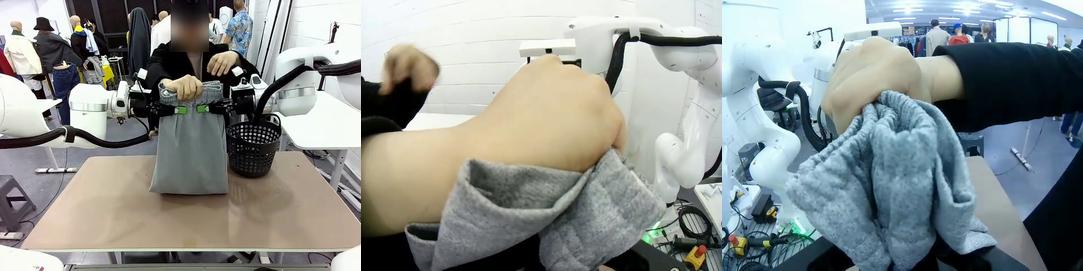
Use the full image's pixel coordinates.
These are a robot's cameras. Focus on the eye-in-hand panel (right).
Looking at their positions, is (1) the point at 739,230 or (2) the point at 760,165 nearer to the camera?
(2) the point at 760,165

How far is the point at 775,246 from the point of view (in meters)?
0.631

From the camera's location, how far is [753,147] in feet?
7.325

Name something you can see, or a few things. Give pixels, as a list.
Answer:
- knit fabric (885, 191)

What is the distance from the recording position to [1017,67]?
0.209 m

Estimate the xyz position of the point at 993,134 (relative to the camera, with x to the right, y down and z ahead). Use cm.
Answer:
(133.7, -11.0, 283.1)

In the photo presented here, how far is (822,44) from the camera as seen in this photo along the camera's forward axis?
85.81 inches

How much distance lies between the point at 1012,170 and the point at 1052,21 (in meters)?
4.667

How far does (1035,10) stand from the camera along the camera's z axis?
141.02 inches

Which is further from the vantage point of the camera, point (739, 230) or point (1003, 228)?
point (739, 230)

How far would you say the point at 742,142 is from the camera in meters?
2.365

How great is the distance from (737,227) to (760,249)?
179mm

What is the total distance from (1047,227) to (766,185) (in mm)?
838

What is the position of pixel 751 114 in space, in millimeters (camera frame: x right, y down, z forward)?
(-503, -92, 542)

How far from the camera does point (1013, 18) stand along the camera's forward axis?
4.295m

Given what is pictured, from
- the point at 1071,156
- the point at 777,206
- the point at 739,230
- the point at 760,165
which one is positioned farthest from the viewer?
the point at 1071,156

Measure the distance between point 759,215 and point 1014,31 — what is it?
620.9 centimetres

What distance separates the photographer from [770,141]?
0.611m
